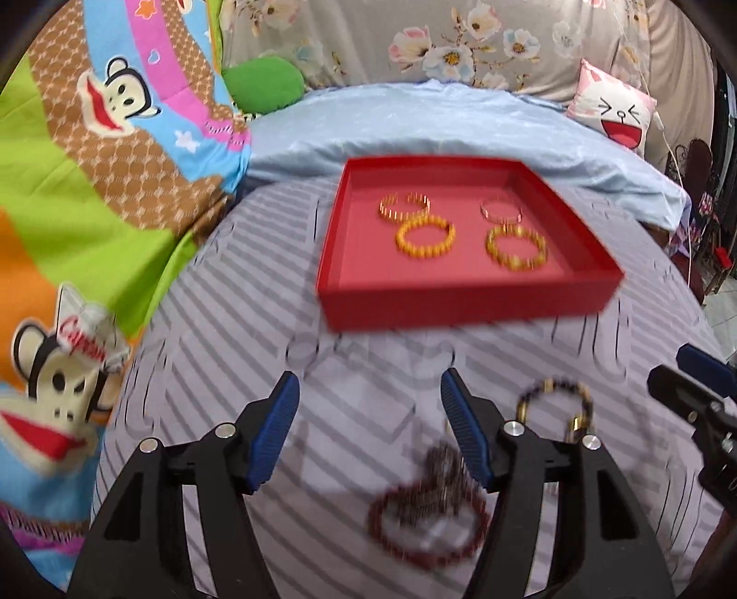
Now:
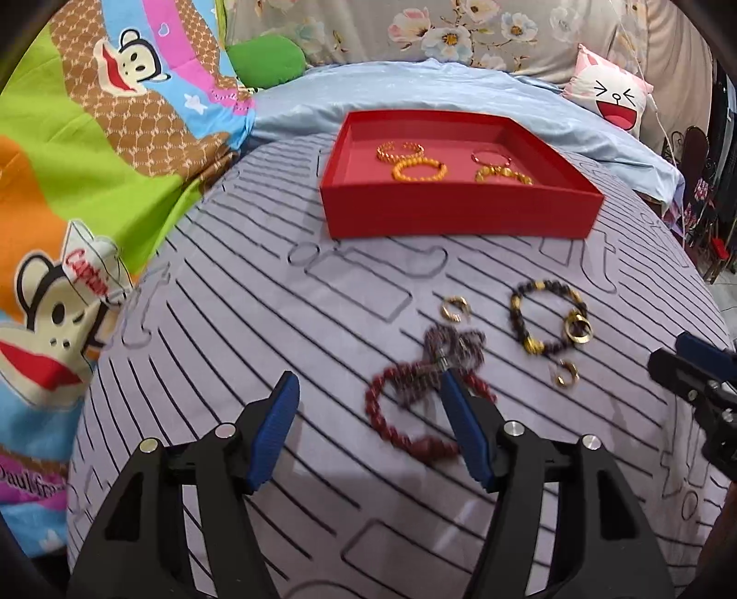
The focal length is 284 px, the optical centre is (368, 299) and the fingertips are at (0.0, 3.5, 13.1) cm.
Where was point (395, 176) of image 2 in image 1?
[399, 243]
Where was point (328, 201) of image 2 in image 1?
[326, 302]
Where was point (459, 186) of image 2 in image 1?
[471, 287]
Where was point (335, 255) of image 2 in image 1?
[335, 355]
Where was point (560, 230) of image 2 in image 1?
[575, 307]
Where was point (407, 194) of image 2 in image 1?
[413, 297]
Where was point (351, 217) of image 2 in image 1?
[352, 314]
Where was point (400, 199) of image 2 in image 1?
[404, 299]
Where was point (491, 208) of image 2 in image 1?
[504, 303]
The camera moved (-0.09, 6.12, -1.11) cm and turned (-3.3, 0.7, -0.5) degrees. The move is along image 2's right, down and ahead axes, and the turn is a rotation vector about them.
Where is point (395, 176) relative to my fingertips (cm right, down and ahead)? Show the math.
Same point in image 1: (399, 243)
Lens distortion: too large to triangulate
Depth ≈ 27.8 cm
Right of the camera ≈ 2.9 cm
Down from the camera ≈ -13.0 cm
Offset = (right, down, depth) - fingertips = (2.9, -13.0, 27.8) - (0.0, 3.5, 13.1) = (2.9, -16.5, 14.7) cm
Between the fingers? no
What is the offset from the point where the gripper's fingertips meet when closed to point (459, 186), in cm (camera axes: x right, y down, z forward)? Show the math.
Same point in image 1: (471, 287)
Lens distortion: too large to triangulate
Depth ≈ 17.8 cm
Right of the camera ≈ 6.4 cm
Down from the camera ≈ -7.8 cm
Offset = (right, down, depth) - fingertips = (6.4, -7.8, 17.8) - (0.0, 3.5, 13.1) = (6.4, -11.3, 4.7) cm
Between the fingers? no
